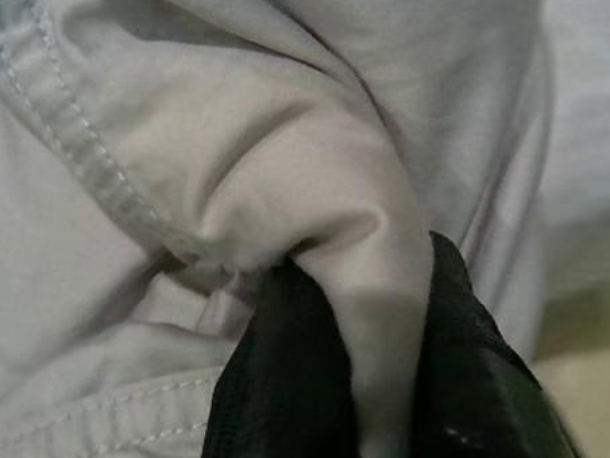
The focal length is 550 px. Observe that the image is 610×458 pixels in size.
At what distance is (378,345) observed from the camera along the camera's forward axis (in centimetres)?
6.2

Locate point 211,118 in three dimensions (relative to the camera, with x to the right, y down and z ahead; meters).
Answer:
(-0.014, -0.016, 0.080)

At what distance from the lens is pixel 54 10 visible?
92 millimetres

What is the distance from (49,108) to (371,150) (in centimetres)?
5.8

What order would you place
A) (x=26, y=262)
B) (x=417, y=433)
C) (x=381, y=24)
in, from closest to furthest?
(x=417, y=433) → (x=381, y=24) → (x=26, y=262)

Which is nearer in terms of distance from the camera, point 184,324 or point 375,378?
point 375,378

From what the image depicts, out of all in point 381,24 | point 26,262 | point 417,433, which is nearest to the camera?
point 417,433

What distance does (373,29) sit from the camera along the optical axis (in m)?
0.083

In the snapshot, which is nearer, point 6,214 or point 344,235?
point 344,235

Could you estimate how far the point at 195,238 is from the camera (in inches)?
3.33

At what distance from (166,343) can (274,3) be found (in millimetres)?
62

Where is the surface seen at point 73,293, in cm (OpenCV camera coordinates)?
(-4.6, 1.3, 11.0)

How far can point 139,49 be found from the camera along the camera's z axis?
3.46 inches

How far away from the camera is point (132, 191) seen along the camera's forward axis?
0.092 metres

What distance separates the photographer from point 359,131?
0.074 metres

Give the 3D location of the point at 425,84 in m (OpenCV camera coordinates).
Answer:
(0.020, -0.024, 0.092)

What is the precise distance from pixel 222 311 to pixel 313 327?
4.2 centimetres

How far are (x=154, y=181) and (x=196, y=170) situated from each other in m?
0.012

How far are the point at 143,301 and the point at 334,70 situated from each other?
60mm

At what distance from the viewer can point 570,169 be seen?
6.71 inches

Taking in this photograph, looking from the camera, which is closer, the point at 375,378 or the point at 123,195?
the point at 375,378

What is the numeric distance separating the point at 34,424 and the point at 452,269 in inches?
3.12

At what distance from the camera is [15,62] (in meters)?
0.095
